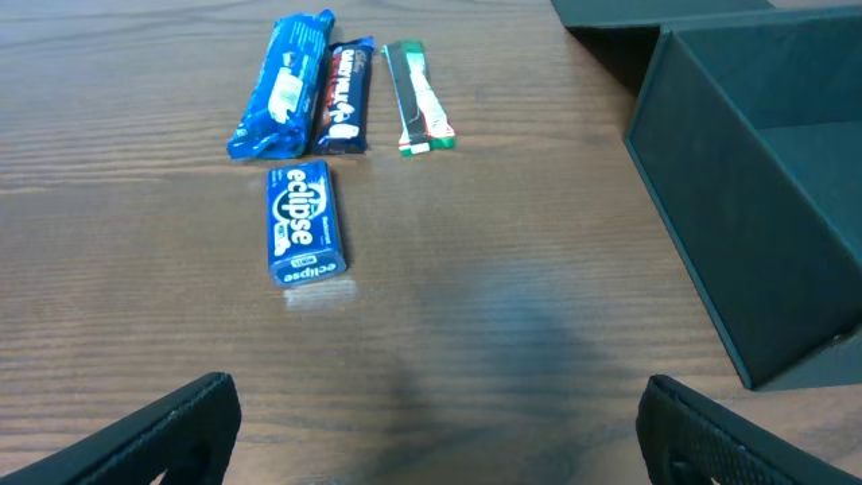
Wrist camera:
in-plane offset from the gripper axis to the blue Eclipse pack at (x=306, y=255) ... 68 mm to the left; 36 mm down.
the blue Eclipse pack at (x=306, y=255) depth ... 234 mm.
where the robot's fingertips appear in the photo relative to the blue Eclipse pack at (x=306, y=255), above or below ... Below.
